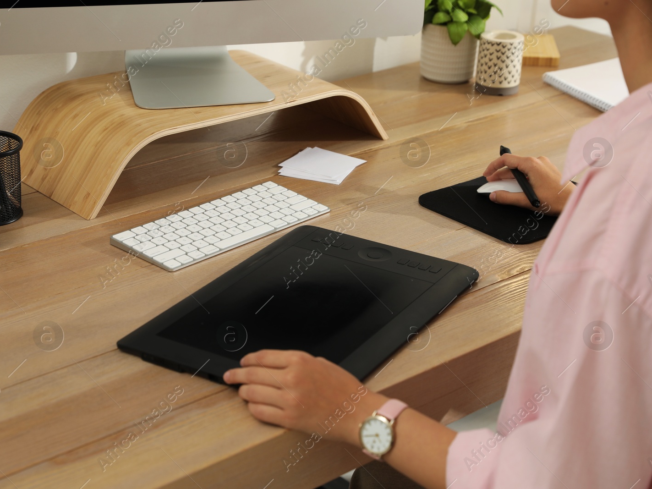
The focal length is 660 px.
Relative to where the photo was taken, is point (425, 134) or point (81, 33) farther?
point (425, 134)

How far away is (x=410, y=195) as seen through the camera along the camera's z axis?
1055mm

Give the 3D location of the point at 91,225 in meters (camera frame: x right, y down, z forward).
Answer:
(-0.34, -0.03, 0.97)

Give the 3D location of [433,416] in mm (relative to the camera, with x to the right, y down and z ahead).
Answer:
(117, 187, 726)

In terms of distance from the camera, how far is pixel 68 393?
2.13ft

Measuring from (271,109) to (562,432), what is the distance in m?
0.75

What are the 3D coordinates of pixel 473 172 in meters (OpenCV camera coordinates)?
(0.25, -0.12, 1.13)

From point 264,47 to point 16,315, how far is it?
2.96ft

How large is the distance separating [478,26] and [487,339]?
0.98 meters

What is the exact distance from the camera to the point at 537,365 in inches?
21.7

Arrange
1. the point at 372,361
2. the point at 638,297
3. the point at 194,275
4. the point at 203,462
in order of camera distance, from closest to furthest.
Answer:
1. the point at 638,297
2. the point at 203,462
3. the point at 372,361
4. the point at 194,275

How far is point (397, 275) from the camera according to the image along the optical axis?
821 mm

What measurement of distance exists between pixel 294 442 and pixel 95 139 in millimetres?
623

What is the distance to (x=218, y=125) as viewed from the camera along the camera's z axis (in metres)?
1.35

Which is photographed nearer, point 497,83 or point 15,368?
point 15,368

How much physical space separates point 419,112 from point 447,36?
24 centimetres

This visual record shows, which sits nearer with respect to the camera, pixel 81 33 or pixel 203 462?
pixel 203 462

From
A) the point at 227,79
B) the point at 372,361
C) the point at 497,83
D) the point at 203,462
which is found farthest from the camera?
the point at 497,83

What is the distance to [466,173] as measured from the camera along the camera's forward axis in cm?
112

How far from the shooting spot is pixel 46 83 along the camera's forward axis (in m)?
1.25

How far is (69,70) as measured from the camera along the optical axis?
49.7 inches

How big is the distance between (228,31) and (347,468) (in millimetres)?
704

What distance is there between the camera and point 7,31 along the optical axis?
3.05ft
